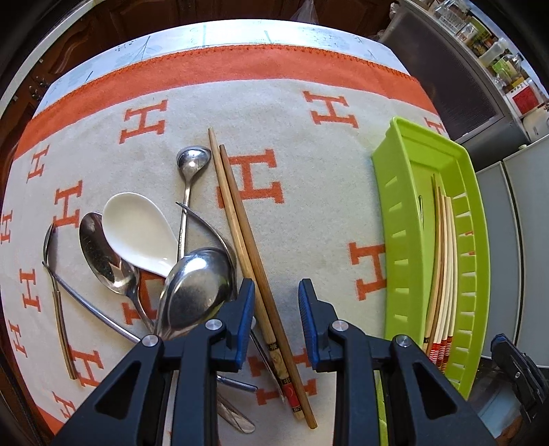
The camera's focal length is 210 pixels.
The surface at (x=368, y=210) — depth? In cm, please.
15.8 centimeters
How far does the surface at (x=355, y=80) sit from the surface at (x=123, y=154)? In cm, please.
25.7 centimeters
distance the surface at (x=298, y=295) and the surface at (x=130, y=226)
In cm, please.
12.1 centimeters
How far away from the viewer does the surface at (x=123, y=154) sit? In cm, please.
13.8 centimeters
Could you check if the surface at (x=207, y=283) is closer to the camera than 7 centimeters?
no
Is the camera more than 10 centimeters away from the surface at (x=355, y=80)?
yes
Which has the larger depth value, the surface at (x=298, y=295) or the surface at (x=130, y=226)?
the surface at (x=298, y=295)
